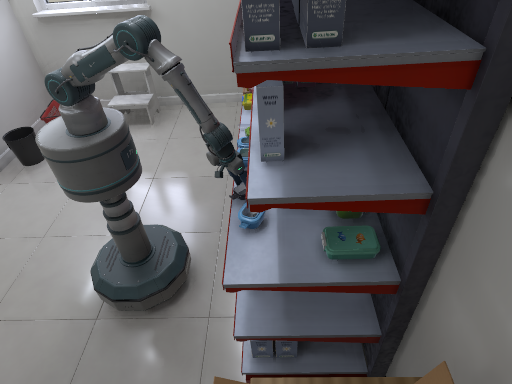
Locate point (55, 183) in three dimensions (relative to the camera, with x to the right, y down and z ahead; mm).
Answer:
(-1626, -69, 2741)

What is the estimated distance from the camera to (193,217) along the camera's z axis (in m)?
2.34

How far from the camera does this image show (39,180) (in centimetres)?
278.7

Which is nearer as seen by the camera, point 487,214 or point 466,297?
point 487,214

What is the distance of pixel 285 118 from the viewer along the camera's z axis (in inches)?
42.01

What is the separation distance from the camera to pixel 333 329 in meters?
1.22

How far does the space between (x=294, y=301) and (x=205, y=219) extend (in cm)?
114.6

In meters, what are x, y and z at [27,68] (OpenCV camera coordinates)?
(-2.233, -1.207, 3.302)

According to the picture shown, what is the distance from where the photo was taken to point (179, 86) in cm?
102.1

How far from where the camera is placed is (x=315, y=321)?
4.078 feet

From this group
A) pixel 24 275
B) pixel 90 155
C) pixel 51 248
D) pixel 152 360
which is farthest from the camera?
pixel 51 248

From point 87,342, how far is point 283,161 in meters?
1.48

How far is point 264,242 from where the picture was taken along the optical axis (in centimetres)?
112.8

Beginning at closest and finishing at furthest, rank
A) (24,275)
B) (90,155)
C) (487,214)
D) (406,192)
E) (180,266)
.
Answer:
(487,214), (406,192), (90,155), (180,266), (24,275)

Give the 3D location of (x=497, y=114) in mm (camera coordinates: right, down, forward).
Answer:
(441, -142, 617)

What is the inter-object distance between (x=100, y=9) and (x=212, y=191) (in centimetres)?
205.4

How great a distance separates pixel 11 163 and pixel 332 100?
3.07m

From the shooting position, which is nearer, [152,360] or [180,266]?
[152,360]

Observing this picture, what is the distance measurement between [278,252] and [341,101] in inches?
21.41

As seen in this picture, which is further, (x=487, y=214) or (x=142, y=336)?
(x=142, y=336)

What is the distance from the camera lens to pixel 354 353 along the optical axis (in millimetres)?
1458

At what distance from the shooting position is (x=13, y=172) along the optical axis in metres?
2.90
